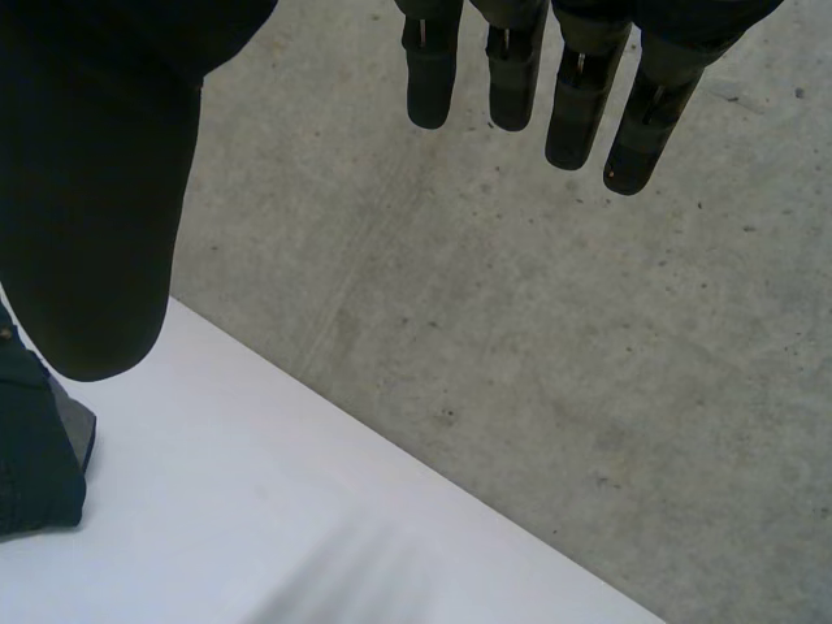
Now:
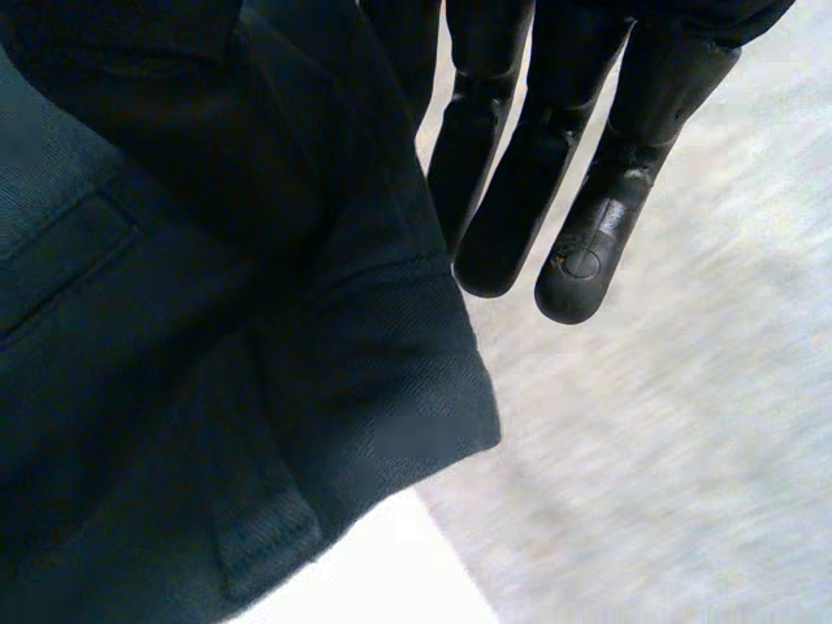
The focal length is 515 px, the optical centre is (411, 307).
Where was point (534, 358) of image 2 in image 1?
[522, 289]
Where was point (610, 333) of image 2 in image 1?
[586, 230]
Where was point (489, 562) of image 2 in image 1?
[568, 523]
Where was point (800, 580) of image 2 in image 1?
out of view
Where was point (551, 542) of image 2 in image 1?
[622, 470]
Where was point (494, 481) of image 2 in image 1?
[537, 435]
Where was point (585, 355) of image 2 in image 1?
[571, 263]
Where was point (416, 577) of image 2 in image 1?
[505, 569]
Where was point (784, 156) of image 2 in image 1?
out of view
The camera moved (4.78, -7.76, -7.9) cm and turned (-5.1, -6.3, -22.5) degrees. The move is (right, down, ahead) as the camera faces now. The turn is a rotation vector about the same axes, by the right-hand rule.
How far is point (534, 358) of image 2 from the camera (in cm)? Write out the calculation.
Same point in image 1: (522, 289)
Lens distortion: small
With the camera's turn undone = (522, 289) rotated by (5.1, 6.3, 22.5) degrees = (589, 299)
Disparity in y = 299 - 358 = -59 px
Pixels from centre = 299 - 307 = -8 px
Depth = (focal length * move down - pixels from centre * move ahead) / disparity = (515 * (-7.76) - (-8) * (-7.9)) / (-59) = (-3996.4 - 63.2) / (-59) = -4059.6 / (-59) = 68.8 cm
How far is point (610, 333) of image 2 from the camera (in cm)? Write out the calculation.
Same point in image 1: (586, 230)
Lens distortion: small
With the camera's turn undone = (586, 230) rotated by (5.1, 6.3, 22.5) degrees = (680, 268)
Disparity in x = 680 - 610 = 70 px
Pixels from centre = 680 - 411 = 269 px
Depth = (focal length * move right - pixels from centre * move ahead) / disparity = (515 * 4.78 - 269 * (-7.9)) / 70 = (2461.7 - (-2125.1)) / 70 = 4586.8 / 70 = 65.5 cm
